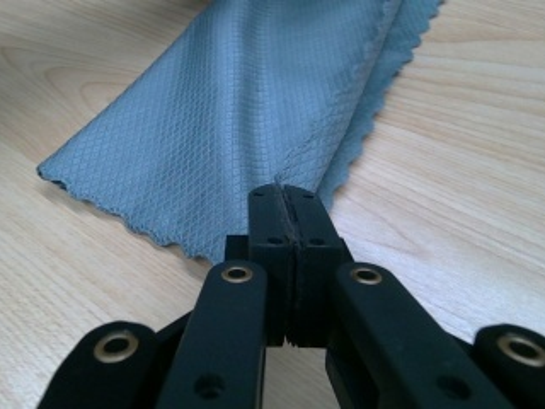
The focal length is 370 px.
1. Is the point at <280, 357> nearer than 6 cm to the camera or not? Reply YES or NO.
NO
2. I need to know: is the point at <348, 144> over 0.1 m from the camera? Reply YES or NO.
YES
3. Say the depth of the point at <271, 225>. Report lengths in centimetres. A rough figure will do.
9 cm
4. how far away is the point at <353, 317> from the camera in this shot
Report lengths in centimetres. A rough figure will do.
6 cm
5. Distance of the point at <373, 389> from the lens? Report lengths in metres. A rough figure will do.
0.06 m
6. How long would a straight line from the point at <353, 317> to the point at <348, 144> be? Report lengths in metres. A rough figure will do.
0.10 m
